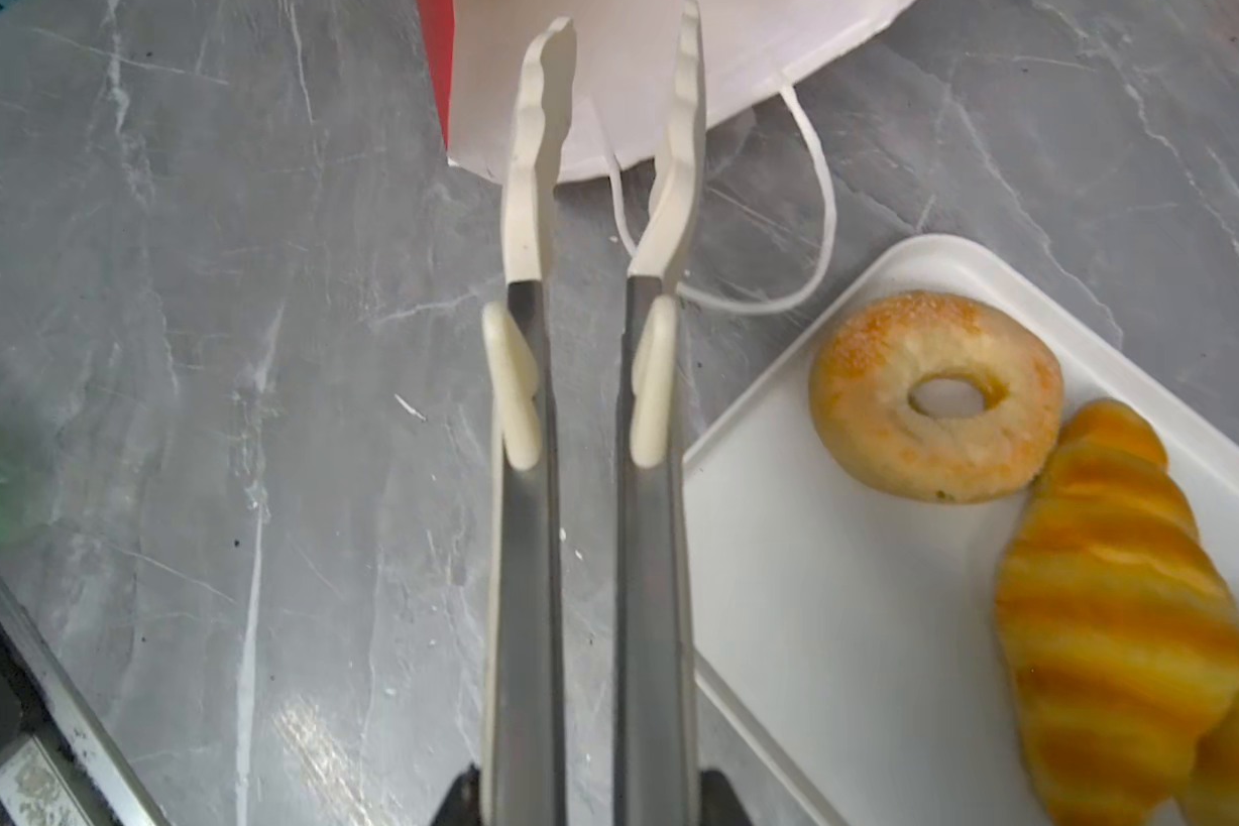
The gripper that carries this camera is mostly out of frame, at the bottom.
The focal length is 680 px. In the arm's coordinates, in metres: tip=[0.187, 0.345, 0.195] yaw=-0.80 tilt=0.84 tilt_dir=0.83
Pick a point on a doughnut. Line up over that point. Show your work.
Doughnut: at (915, 340)
Going straight down, the gripper lands at: (580, 806)
Error right in the picture ~ 0.123 m
Error up in the picture ~ 0.137 m
Picture right, in the arm's axes = (cos(yaw), sin(yaw)) = (cos(-0.80), sin(-0.80)) = (0.697, -0.717)
Picture up, in the arm's axes = (-sin(yaw), cos(yaw)) = (0.717, 0.697)
Move = error right * picture right + error up * picture up = 0.123 * (0.697, -0.717) + 0.137 * (0.717, 0.697) = (0.184, 0.007) m
Goal = tip + move = (0.187, 0.345) + (0.184, 0.007) = (0.371, 0.352) m
Length of the move = sqrt(0.184**2 + 0.007**2) = 0.184 m
Already lined up (within 0.02 m)? 0.184 >= 0.02, so no
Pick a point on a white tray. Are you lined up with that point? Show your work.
White tray: at (840, 579)
Going straight down, the gripper lands at: (580, 806)
Error right in the picture ~ 0.093 m
Error up in the picture ~ 0.055 m
Picture right, in the arm's axes = (cos(yaw), sin(yaw)) = (cos(-0.80), sin(-0.80)) = (0.697, -0.717)
Picture up, in the arm's axes = (-sin(yaw), cos(yaw)) = (0.717, 0.697)
Move = error right * picture right + error up * picture up = 0.093 * (0.697, -0.717) + 0.055 * (0.717, 0.697) = (0.104, -0.028) m
Goal = tip + move = (0.187, 0.345) + (0.104, -0.028) = (0.291, 0.317) m
Length of the move = sqrt(0.104**2 + (-0.028)**2) = 0.108 m
Lined up (within 0.02 m)? 0.108 >= 0.02, so no
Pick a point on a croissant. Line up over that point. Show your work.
Croissant: at (1130, 651)
Going straight down, the gripper lands at: (580, 806)
Error right in the picture ~ 0.169 m
Error up in the picture ~ 0.025 m
Picture right, in the arm's axes = (cos(yaw), sin(yaw)) = (cos(-0.80), sin(-0.80)) = (0.697, -0.717)
Picture up, in the arm's axes = (-sin(yaw), cos(yaw)) = (0.717, 0.697)
Move = error right * picture right + error up * picture up = 0.169 * (0.697, -0.717) + 0.025 * (0.717, 0.697) = (0.136, -0.104) m
Goal = tip + move = (0.187, 0.345) + (0.136, -0.104) = (0.323, 0.241) m
Length of the move = sqrt(0.136**2 + (-0.104)**2) = 0.171 m
Already lined up (within 0.02 m)? 0.171 >= 0.02, so no
